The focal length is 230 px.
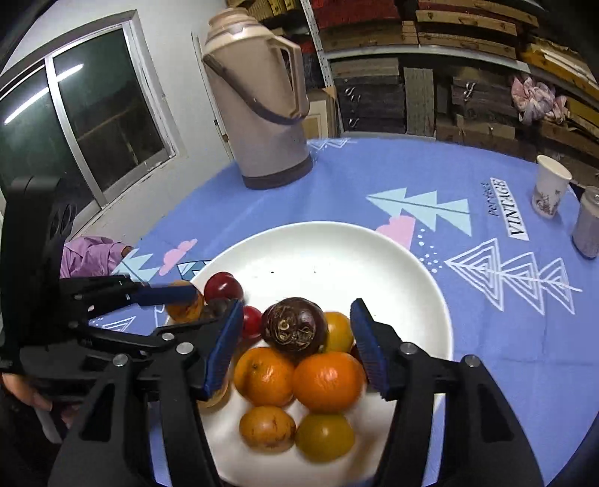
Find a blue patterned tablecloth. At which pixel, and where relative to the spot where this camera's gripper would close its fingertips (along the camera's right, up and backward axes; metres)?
(374, 169), offset (0.146, 0.181, -0.265)

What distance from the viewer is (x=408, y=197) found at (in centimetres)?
31.2

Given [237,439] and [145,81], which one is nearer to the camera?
[237,439]

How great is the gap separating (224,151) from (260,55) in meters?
1.264

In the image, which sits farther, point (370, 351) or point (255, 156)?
point (255, 156)

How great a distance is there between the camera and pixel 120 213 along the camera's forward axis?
97.9cm

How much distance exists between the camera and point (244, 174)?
17.85 inches

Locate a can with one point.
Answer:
[588,229]

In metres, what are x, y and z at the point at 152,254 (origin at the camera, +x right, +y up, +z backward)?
(-0.263, -0.015, -0.366)

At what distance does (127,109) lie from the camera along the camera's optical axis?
2.980 ft

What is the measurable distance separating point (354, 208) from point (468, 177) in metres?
0.235

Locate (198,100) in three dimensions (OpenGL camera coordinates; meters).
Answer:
(-0.614, 0.920, -1.142)

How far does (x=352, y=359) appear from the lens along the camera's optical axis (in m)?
0.120

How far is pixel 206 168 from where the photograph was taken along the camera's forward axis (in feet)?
4.460

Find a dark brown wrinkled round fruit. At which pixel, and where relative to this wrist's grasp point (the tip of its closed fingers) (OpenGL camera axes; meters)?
(294, 330), offset (-0.002, -0.016, -0.008)

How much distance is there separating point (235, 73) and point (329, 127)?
1014 millimetres

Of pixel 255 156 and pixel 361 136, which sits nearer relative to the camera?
pixel 255 156

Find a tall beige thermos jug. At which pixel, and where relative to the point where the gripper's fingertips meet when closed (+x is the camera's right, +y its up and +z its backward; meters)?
(258, 101), offset (-0.060, 0.267, -0.182)

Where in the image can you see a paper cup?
[550, 191]

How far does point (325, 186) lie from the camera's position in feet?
1.272

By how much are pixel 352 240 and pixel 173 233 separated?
0.341m

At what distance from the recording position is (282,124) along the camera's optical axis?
0.365 meters
